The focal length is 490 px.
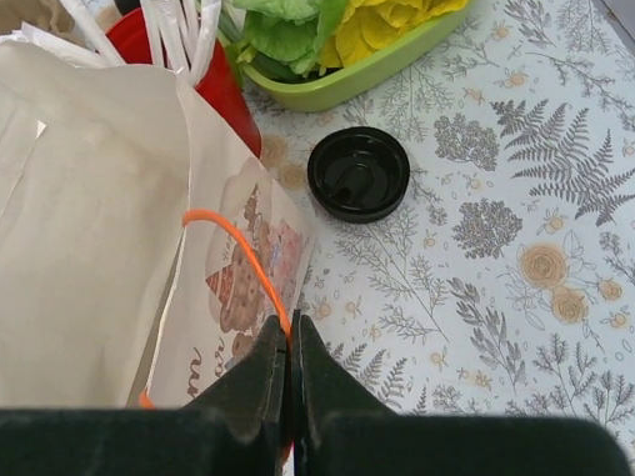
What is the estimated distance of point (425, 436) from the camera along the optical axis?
33 mm

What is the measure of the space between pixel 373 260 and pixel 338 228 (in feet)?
0.15

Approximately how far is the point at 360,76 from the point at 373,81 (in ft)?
0.13

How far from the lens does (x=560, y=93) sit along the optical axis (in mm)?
499

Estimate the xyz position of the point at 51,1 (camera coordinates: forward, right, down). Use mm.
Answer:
(534, -291, -259)

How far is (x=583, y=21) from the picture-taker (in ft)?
1.71

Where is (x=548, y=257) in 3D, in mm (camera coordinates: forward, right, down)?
(451, 208, 18)

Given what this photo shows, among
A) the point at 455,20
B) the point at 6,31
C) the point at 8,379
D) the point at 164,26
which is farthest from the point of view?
the point at 6,31

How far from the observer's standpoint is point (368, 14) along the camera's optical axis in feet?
1.55

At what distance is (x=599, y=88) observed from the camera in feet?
1.63

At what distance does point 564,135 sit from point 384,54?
0.634ft

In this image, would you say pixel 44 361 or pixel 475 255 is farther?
pixel 475 255

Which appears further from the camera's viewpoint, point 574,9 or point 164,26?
point 574,9

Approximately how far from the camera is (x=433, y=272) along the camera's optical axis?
1.506ft

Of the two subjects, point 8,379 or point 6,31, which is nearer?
point 8,379

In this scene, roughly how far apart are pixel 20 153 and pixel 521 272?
40.2 centimetres

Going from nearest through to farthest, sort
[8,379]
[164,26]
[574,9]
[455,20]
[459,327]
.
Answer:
[8,379] → [164,26] → [459,327] → [455,20] → [574,9]

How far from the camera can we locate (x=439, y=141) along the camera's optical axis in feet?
1.64

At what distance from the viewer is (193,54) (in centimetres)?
35.2

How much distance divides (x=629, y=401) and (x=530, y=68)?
0.33 meters

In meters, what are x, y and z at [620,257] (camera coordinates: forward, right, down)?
(0.443, 0.268, 0.018)

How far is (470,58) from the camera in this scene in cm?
52.3

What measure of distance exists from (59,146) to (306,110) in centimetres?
28.5
